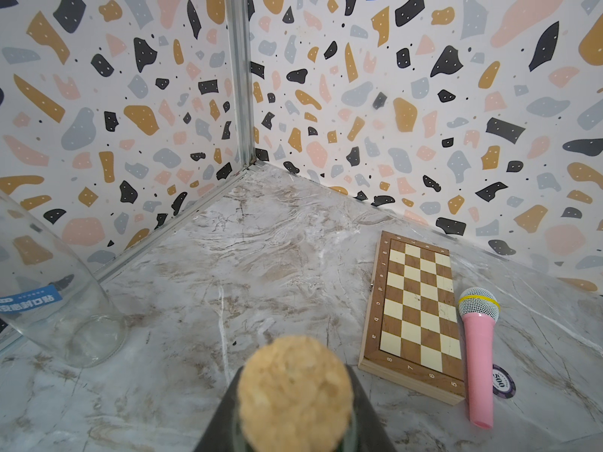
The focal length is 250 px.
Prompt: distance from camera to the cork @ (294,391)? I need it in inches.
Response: 2.8 inches

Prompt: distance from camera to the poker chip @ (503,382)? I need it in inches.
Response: 13.2 inches

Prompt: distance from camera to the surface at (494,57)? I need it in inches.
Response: 15.5 inches

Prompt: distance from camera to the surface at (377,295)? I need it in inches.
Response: 14.8 inches

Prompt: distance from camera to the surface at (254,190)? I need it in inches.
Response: 23.0 inches

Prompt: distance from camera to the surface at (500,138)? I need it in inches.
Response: 17.2 inches

